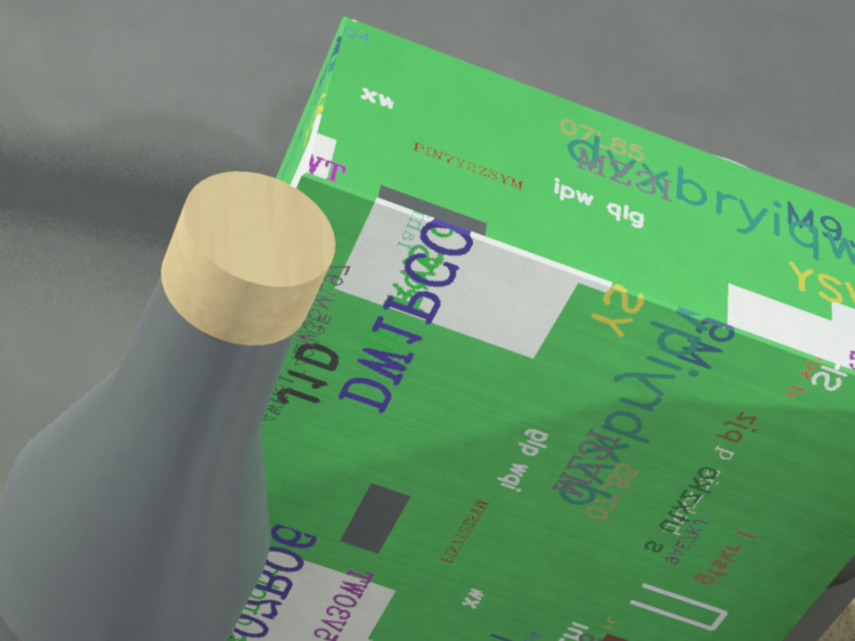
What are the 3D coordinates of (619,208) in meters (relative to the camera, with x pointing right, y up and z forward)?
(0.045, 0.026, 0.469)

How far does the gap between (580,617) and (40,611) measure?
159 mm

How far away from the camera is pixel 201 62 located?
776mm

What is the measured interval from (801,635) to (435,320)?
0.907 feet

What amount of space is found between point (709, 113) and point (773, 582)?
39.4 cm

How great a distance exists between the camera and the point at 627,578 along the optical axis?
518 millimetres

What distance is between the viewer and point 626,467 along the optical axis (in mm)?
490

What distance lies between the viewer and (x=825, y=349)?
1.511 ft

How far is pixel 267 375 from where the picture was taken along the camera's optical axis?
0.399 meters

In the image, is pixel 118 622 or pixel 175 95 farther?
pixel 175 95

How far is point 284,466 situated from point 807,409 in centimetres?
13.0

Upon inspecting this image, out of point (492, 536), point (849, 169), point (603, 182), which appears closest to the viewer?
point (603, 182)

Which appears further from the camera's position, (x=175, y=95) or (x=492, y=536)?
(x=175, y=95)

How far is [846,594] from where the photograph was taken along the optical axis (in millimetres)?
706

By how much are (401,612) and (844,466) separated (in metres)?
0.129

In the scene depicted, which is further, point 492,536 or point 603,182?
point 492,536

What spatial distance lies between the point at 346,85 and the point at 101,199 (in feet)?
0.860

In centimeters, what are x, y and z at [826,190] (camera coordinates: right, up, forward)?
(17.1, 5.6, 86.5)

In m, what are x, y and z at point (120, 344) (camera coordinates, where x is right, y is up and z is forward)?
(-0.101, -0.008, 0.666)

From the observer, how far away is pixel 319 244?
387mm

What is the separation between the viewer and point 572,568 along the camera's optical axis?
51.8 centimetres

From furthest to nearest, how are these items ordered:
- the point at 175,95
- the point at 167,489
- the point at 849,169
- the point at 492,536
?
1. the point at 849,169
2. the point at 175,95
3. the point at 492,536
4. the point at 167,489

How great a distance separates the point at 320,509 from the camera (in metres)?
0.515
